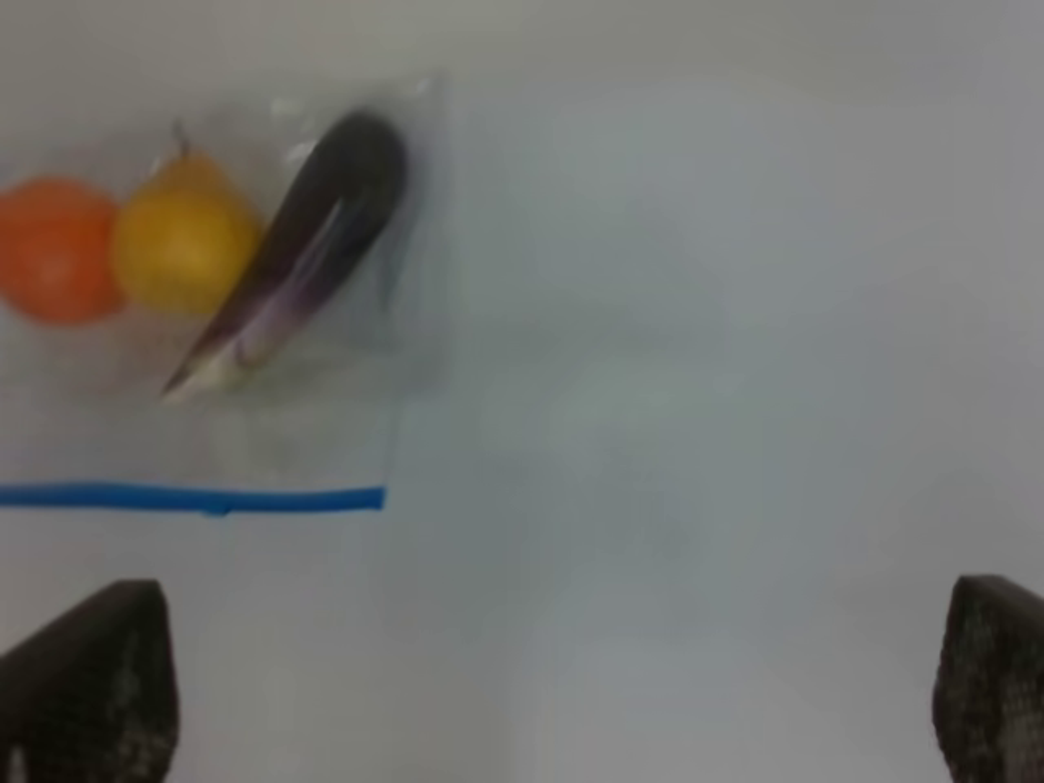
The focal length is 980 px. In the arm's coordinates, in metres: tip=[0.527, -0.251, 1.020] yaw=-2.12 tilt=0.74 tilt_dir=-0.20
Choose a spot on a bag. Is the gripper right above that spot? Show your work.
Bag: at (291, 441)
Going straight down, the gripper lands at: (756, 679)
Error right in the image: about -0.213 m
Error up in the image: about 0.115 m
Image right, in the arm's axes = (cos(yaw), sin(yaw)) = (cos(-2.12), sin(-2.12)) = (-0.522, -0.853)
Image up, in the arm's axes = (-sin(yaw), cos(yaw)) = (0.853, -0.522)
Move = error right * image right + error up * image up = -0.213 * (-0.522, -0.853) + 0.115 * (0.853, -0.522) = (0.209, 0.122) m
New position = tip + move = (0.527, -0.251) + (0.209, 0.122) = (0.736, -0.129) m
Distance to move = sqrt(0.209^2 + 0.122^2) = 0.242 m
Lined up (within 0.02 m)? 0.242 >= 0.02, so no
